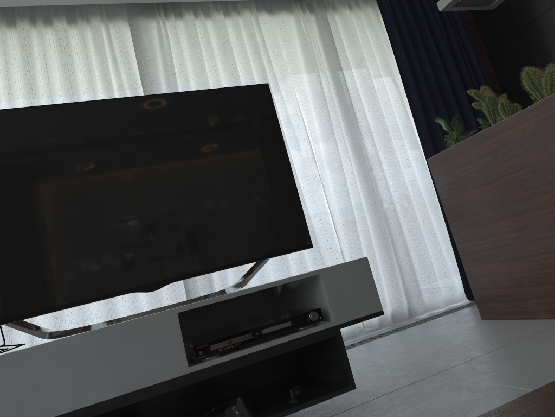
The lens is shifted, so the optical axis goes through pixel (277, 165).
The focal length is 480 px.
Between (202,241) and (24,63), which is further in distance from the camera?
(24,63)

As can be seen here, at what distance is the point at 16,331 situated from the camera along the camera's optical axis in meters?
2.61

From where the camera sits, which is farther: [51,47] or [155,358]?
[51,47]

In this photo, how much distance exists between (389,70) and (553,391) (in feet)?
12.1

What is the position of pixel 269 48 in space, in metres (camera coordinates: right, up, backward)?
(-0.06, 0.90, -3.68)

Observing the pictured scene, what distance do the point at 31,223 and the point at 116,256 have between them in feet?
0.95

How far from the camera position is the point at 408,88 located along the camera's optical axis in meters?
3.92

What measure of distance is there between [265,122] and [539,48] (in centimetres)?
290

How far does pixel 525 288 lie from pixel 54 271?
7.04ft

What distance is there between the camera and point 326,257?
3316 millimetres

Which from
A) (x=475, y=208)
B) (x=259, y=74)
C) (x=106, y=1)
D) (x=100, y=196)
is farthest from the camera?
(x=259, y=74)

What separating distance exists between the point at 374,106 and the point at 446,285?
1.46 meters

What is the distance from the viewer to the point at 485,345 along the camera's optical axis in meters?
2.13

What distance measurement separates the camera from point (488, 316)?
2.65 meters

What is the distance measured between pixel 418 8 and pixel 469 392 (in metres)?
3.43

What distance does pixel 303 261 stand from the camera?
10.5ft

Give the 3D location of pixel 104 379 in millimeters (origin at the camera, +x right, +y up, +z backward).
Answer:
(-474, -585, -1315)

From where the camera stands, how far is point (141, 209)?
168cm

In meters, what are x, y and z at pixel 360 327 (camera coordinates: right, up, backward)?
(0.56, -1.09, -3.22)

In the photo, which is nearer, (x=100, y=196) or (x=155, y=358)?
(x=155, y=358)

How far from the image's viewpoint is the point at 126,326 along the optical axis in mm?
1371

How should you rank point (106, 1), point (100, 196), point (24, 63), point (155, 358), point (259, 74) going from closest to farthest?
point (155, 358) → point (100, 196) → point (24, 63) → point (106, 1) → point (259, 74)

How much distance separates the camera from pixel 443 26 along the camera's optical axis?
4.30 meters
